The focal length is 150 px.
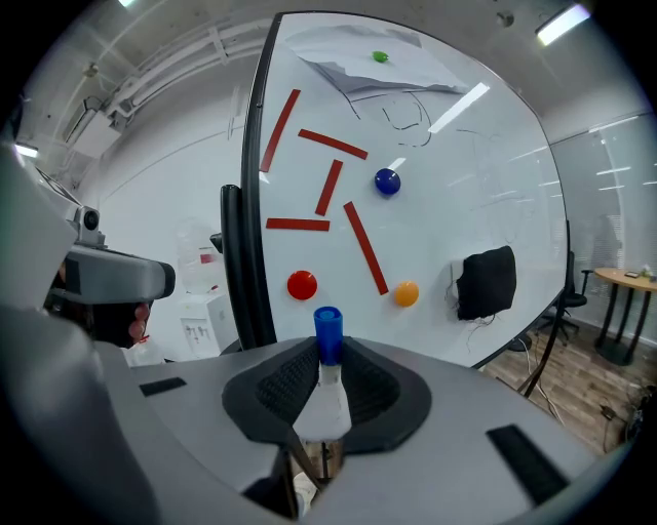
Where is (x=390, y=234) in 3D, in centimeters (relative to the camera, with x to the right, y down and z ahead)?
(6.5, -2.9, 16.0)

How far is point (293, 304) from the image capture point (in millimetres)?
158

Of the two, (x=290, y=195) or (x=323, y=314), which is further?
(x=290, y=195)

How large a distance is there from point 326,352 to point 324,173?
165mm

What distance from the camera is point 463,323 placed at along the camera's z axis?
18.0cm

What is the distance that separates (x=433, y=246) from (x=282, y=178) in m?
0.19

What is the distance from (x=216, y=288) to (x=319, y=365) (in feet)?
3.71

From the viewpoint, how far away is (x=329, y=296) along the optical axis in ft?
0.53

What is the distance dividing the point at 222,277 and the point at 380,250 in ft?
3.80

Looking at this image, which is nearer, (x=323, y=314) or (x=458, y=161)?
(x=323, y=314)

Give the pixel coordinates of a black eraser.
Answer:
(485,283)

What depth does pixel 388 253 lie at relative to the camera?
0.16 meters

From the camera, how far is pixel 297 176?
0.15m

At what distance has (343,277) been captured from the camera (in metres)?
0.16

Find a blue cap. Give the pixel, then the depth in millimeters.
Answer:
(329, 333), 101 millimeters

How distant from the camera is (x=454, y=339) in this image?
18.1 cm

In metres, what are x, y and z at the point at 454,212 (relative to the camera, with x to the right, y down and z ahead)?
(0.161, -0.063, 0.165)

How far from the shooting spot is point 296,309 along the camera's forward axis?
0.520 ft

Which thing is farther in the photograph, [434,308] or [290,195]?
[434,308]
